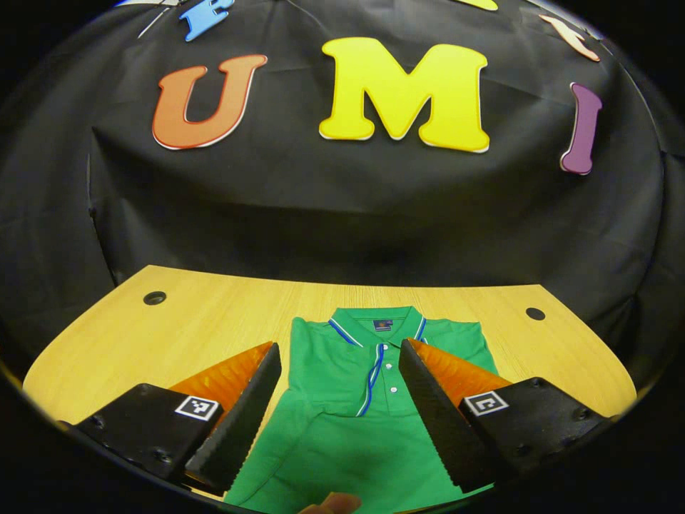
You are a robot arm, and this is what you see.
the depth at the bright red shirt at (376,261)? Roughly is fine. I'd need a view that shows the bright red shirt, and this one doesn't.
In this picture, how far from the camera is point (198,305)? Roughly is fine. 38 centimeters.
